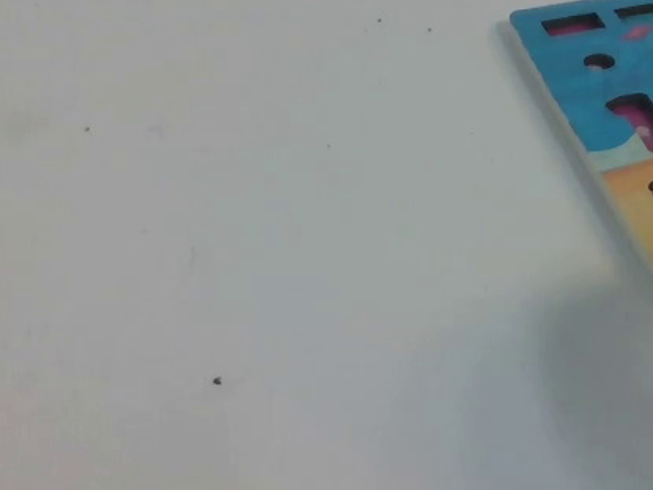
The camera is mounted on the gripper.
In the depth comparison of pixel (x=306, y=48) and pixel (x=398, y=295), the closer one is pixel (x=398, y=295).
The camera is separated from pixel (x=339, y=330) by 0.29 m.
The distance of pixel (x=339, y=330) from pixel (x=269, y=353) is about 0.02 m.
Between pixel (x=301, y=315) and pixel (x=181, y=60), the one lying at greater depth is pixel (x=181, y=60).
